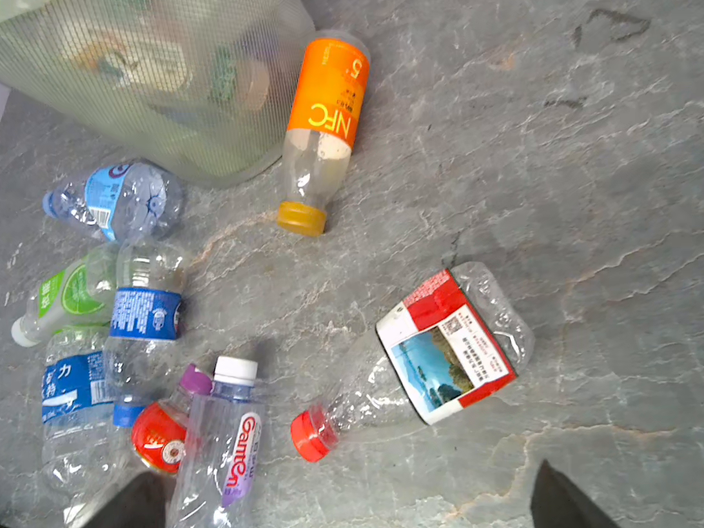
Please report the offset of the crushed red-and-white labelled bottle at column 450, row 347 from the fingertips as a signed x, y, z triple in centimeters along the camera axes x right, y down, z forward.
Answer: (6.6, 0.8, 18.0)
